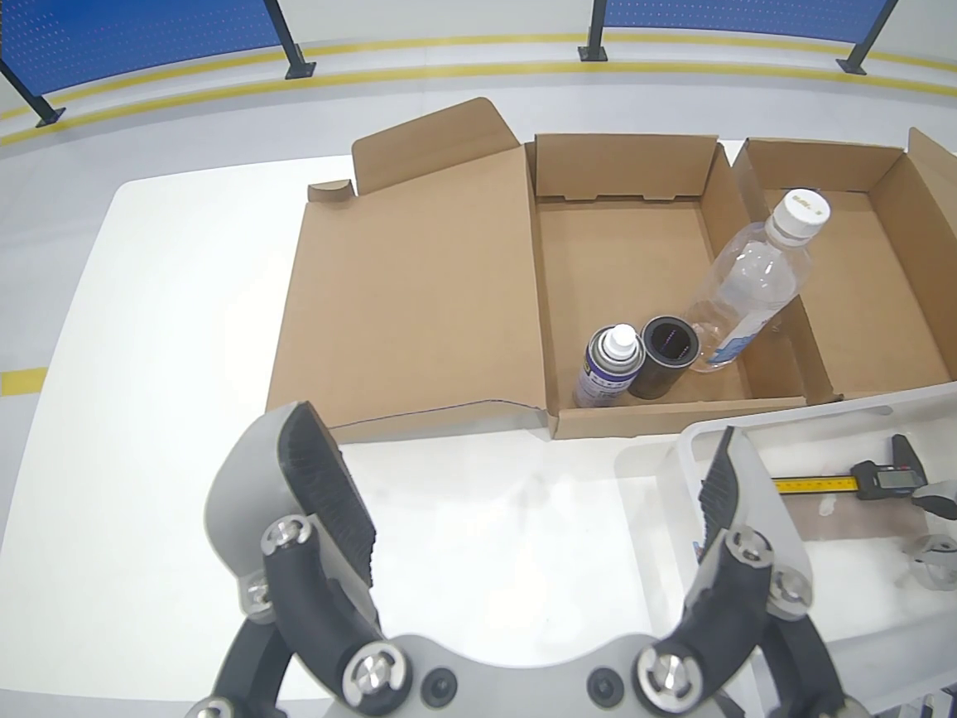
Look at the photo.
Dragging both straight at the camera, does the black cylinder @ (671,343) reach it before the white cap @ (800,215)?

no

With y growing downward, would a filter keeping objects whose y is greater than the y of the white cap @ (800,215) keep the black cylinder @ (671,343)?

yes

Which edge of the photo, right or left, is the white cap @ (800,215) farther from?

left

To remove the white cap @ (800,215) from the shot by discarding one half, right or left, which half goes?

right

